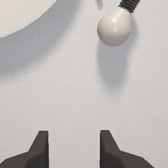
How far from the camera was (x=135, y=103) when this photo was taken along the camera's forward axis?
0.929ft

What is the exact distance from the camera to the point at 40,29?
0.262m

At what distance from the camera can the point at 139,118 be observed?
287 mm

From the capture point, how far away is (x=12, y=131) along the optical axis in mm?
286

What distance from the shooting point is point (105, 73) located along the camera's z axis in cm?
27.5

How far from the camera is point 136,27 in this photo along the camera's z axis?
0.265 m

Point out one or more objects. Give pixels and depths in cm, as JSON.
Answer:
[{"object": "bulb", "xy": [118, 21], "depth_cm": 23.2}]
